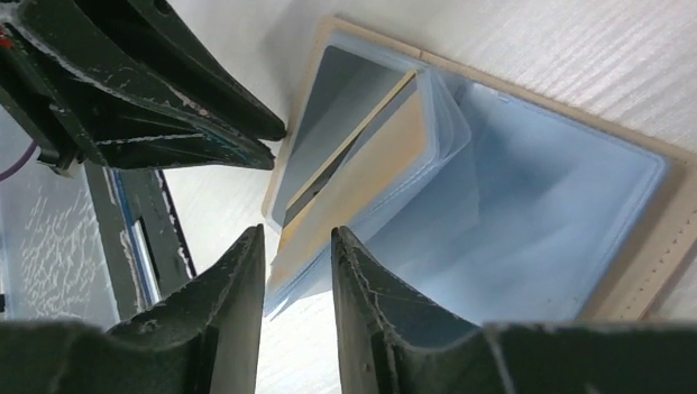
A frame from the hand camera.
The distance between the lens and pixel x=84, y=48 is 0.160 m.
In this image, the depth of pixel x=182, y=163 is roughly 0.224 m.
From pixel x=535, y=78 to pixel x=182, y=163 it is 0.155 m.
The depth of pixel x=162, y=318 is 0.077 m.
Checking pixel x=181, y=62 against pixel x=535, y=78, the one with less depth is pixel x=535, y=78.
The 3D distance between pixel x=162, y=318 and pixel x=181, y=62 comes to 0.149 m.
